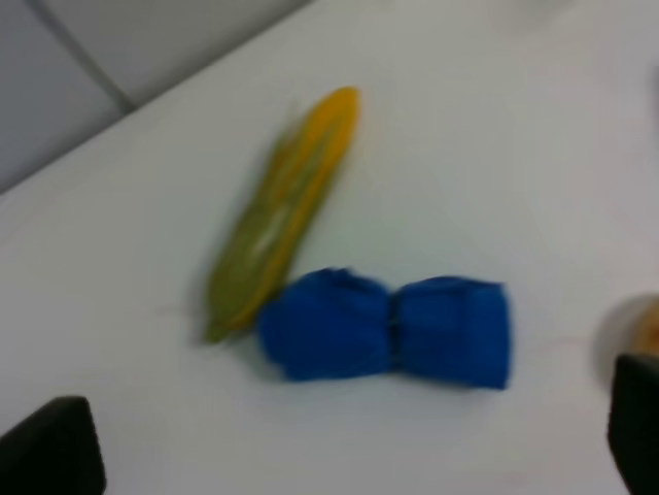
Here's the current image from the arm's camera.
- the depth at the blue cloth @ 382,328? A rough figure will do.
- Roughly 0.38 m from the viewpoint.
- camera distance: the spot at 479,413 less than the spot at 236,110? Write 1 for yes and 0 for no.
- 1
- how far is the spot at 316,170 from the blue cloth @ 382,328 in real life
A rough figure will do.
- My estimate is 0.12 m.
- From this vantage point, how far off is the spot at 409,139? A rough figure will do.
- Maybe 0.48 m.
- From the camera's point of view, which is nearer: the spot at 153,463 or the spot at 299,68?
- The spot at 153,463.
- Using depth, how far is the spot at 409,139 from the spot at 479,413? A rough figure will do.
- Straight line: 0.21 m.
